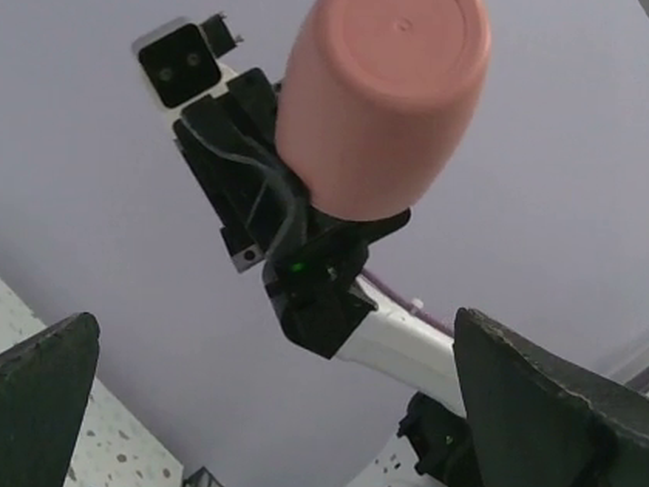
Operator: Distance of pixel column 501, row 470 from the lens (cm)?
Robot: 11.6 cm
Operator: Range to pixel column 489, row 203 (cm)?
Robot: 87.2 cm
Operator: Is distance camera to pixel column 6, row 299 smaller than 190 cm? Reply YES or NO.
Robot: YES
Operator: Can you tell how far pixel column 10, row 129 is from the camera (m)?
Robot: 0.809 m
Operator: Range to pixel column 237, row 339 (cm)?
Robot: 90.8 cm
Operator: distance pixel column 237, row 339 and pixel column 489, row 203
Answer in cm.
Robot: 42.1 cm
